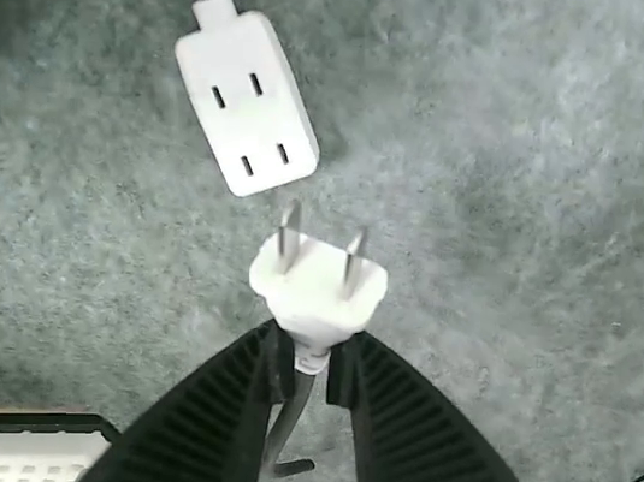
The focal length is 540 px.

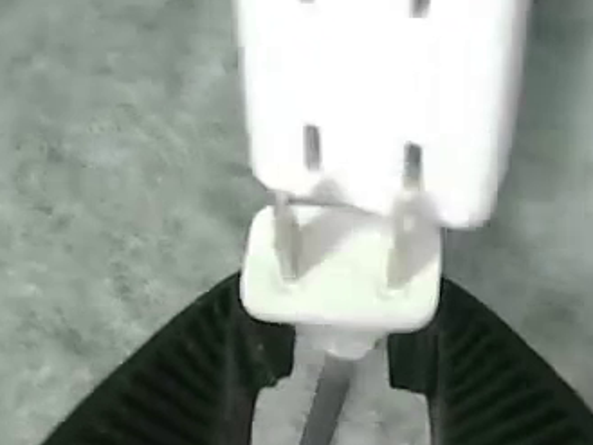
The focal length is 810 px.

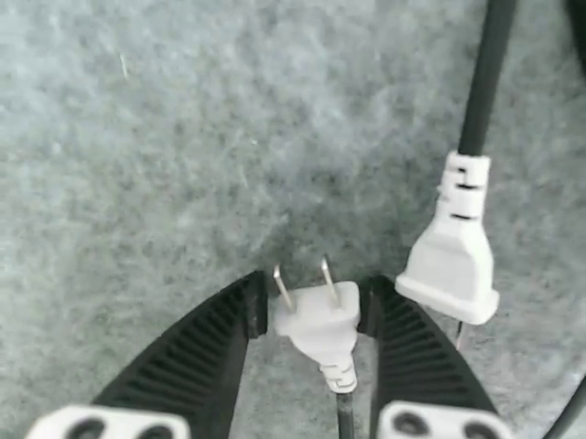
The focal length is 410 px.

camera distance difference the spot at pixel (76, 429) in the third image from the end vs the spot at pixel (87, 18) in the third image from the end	66 mm
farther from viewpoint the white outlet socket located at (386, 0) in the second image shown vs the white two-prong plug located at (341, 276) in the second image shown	the white two-prong plug
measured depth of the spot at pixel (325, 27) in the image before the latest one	90 mm
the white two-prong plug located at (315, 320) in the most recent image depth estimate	127 mm
